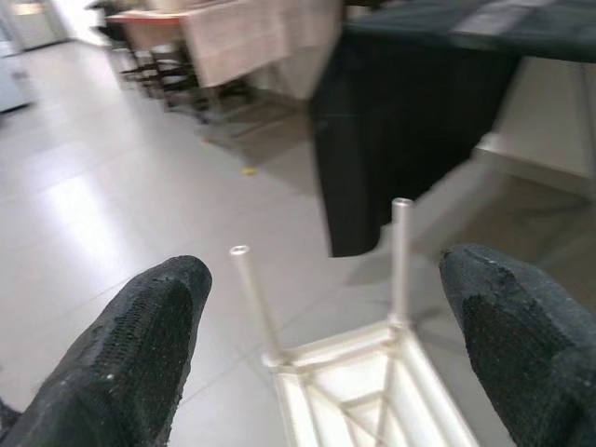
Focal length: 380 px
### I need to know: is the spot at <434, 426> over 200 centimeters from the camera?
nope

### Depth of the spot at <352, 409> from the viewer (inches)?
32.4

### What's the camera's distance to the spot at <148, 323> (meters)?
0.069

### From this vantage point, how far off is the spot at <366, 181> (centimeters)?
86.9

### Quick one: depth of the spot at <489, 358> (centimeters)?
8.0

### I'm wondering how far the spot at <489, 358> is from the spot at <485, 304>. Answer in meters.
0.011

